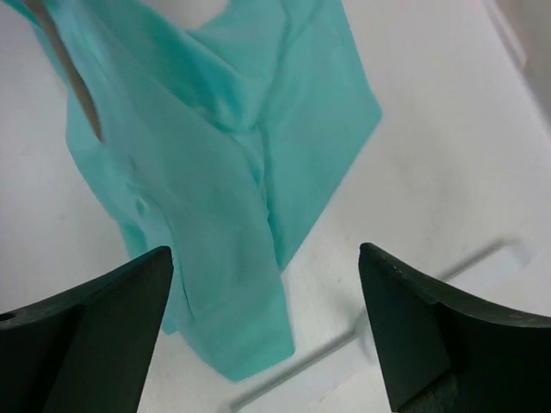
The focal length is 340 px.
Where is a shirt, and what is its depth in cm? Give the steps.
Location: (215, 155)
Opposite edges: (212, 20), (212, 366)
Size in the image = 366 - 20 = 346 px
True size ≈ 39.0 cm
Distance from the camera = focal length × true size / size in the image = 340 × 39.0 / 346 = 38.3 cm
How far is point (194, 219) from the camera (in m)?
0.358
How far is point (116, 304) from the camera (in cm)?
9.8
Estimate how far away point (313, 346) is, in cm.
36.5
